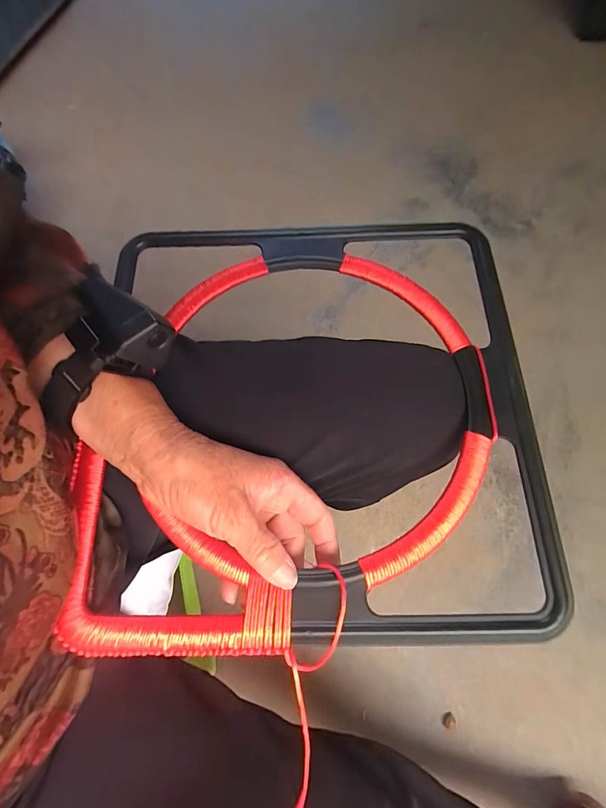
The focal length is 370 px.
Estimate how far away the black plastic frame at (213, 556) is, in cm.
28.5
